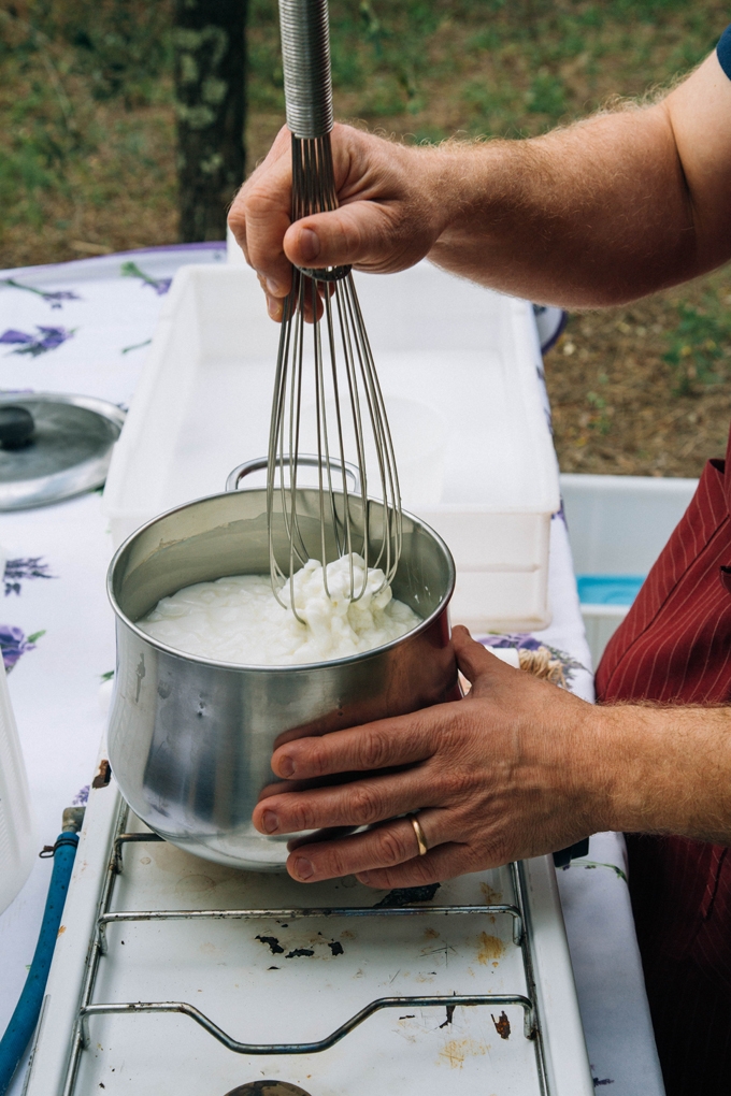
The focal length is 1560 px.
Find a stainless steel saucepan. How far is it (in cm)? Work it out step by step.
Location: (248, 707)
Edge pixels: (127, 799), (403, 516)
Size in pixels = sqrt((403 - 127)^2 + (799 - 516)^2) = 395 px
Physical size: about 22.2 cm
Distance = focal length * physical size / size in pixels = 1560 * 22.2 / 395 = 87.7 cm
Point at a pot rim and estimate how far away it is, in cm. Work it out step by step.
Location: (264, 665)
Edge pixels: (106, 593), (442, 609)
Size in pixels = sqrt((442 - 106)^2 + (609 - 593)^2) = 336 px
Physical size: about 18.1 cm
Distance = focal length * physical size / size in pixels = 1560 * 18.1 / 336 = 84.0 cm
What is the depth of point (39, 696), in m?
1.157
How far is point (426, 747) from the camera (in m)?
0.889
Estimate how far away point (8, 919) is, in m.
0.970
